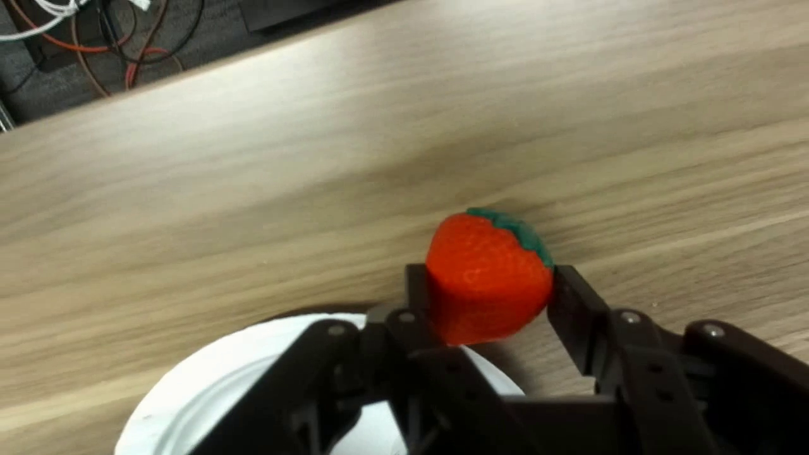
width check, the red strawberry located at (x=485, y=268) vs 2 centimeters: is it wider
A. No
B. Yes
B.
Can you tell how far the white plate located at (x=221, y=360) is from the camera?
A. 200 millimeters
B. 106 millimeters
A.
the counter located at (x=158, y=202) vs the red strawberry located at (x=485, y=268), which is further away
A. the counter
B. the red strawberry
A.
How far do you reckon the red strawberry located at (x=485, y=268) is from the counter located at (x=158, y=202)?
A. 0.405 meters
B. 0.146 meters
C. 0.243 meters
B.
